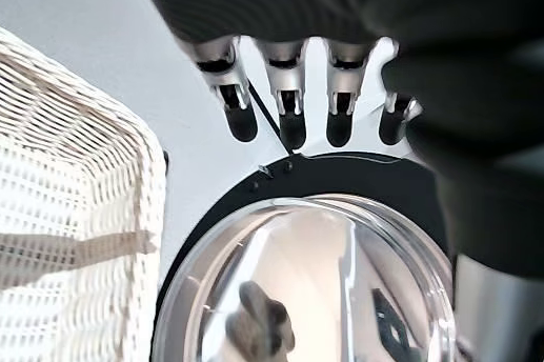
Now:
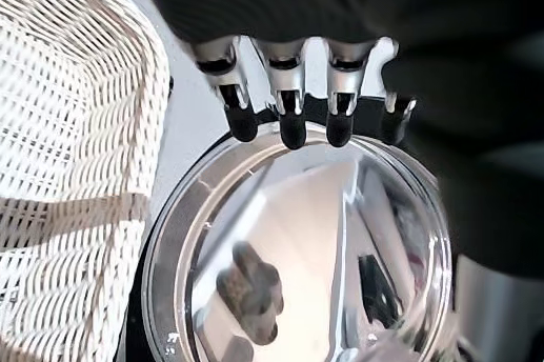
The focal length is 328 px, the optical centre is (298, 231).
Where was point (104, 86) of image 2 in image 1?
[103, 182]
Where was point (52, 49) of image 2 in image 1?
[49, 156]
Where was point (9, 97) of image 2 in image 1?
[12, 215]
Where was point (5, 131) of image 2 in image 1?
[10, 250]
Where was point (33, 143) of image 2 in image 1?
[38, 256]
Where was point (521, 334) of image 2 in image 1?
on the gripper
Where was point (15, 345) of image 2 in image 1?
out of view
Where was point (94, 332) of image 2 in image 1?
out of view
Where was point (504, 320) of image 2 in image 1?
on the gripper
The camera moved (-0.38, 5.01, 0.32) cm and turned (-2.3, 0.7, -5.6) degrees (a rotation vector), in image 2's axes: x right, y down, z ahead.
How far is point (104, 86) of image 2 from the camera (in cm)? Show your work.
In image 1: (103, 182)
Lens distortion: small
Without the rotation = (103, 182) rotated by (2.3, -0.7, 5.6) degrees = (102, 149)
Parallax in y = 149 - 86 = 63 px
Pixels from centre = 149 - 231 = -82 px
Depth = (focal length * move down - pixels from centre * move ahead) / parallax = (328 * 5.01 - (-82) * 0.32) / 63 = (1643.28 - (-26.24)) / 63 = 1669.52 / 63 = 26.5 cm
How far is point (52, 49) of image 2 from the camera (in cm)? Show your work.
In image 1: (49, 156)
Lens distortion: small
Without the rotation = (49, 156) rotated by (2.3, -0.7, 5.6) degrees = (49, 116)
Parallax in y = 116 - 49 = 67 px
Pixels from centre = 116 - 231 = -115 px
Depth = (focal length * move down - pixels from centre * move ahead) / parallax = (328 * 5.01 - (-115) * 0.32) / 67 = (1643.28 - (-36.8)) / 67 = 1680.08 / 67 = 25.1 cm
